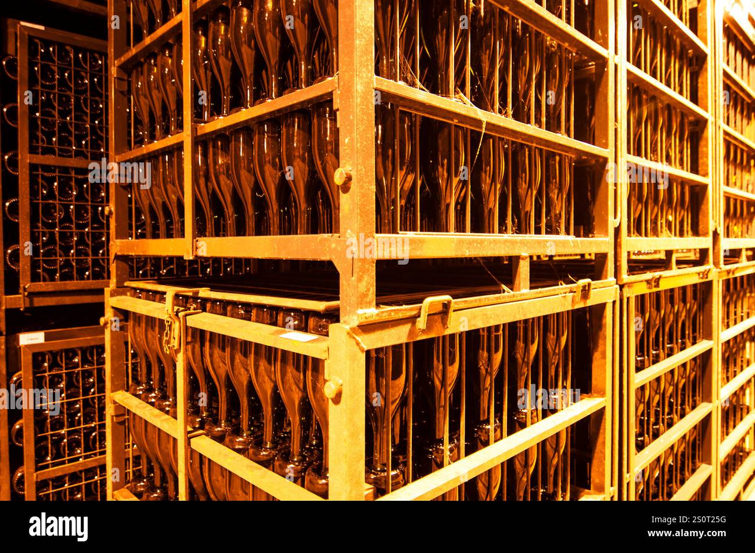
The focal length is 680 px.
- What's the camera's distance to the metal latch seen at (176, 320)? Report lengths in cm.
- ~199.7 cm
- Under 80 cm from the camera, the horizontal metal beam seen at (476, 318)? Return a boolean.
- false
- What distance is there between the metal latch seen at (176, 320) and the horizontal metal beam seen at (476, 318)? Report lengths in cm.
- ~87.7 cm
